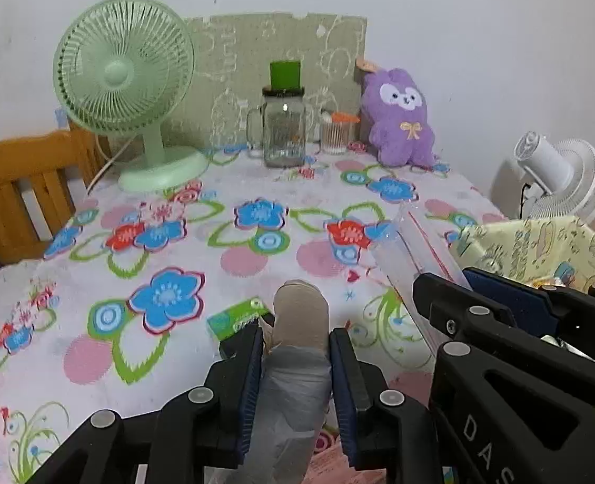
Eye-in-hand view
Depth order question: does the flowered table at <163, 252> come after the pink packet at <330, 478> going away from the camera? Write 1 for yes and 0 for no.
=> 1
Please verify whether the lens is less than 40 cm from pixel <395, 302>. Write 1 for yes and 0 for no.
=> 1
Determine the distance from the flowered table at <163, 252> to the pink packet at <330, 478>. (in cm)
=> 30.4
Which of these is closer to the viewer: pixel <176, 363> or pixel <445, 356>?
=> pixel <445, 356>
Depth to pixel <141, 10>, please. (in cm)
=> 30.8
